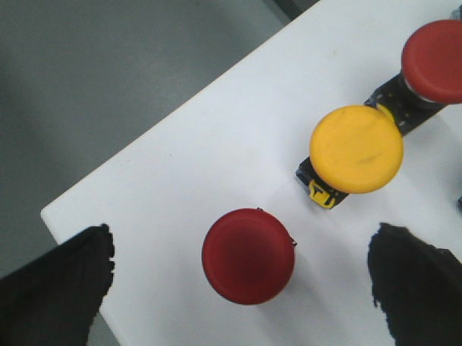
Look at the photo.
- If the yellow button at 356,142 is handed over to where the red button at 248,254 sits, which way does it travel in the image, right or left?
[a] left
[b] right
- [a] left
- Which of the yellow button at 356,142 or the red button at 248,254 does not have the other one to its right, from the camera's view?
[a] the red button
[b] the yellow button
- [b] the yellow button
